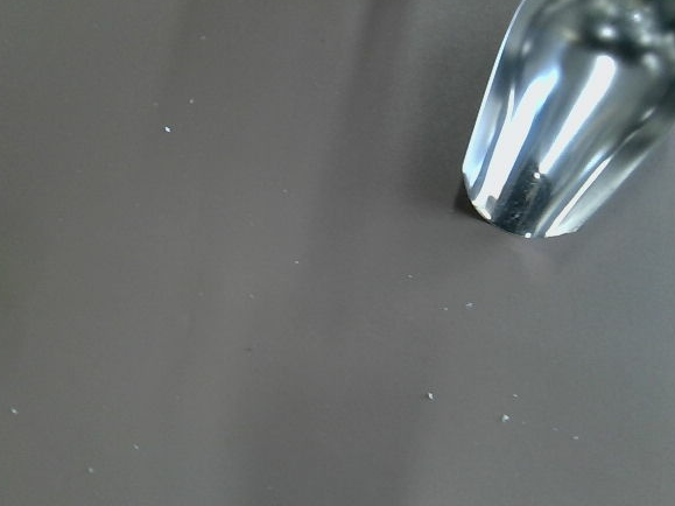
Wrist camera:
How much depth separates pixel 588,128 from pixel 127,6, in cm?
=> 7.2 centimetres
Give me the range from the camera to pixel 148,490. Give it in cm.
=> 31.0 centimetres
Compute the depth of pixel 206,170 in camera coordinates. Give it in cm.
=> 33.1 centimetres
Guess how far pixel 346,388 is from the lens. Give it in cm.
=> 30.3 centimetres
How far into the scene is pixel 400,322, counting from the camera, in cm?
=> 30.4 centimetres
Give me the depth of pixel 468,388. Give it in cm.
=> 29.4 centimetres
